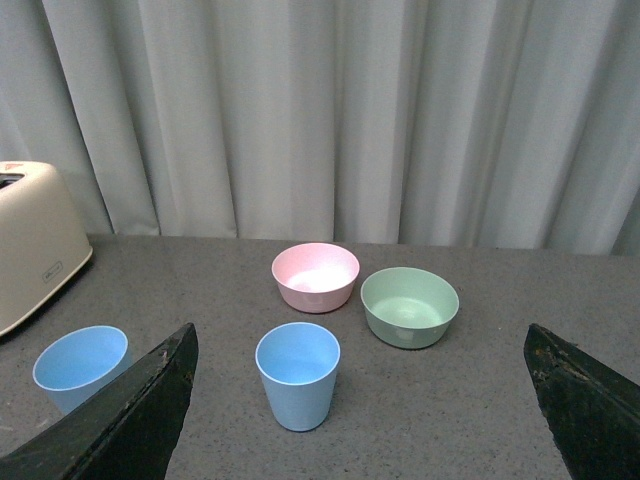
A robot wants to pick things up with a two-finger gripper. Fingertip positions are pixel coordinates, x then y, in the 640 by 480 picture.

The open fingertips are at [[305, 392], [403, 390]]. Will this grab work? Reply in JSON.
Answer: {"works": false, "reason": "slips"}

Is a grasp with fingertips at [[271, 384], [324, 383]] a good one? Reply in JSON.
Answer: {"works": false, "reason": "too_narrow"}

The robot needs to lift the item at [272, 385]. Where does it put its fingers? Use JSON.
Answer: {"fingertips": [[251, 374], [345, 368]]}

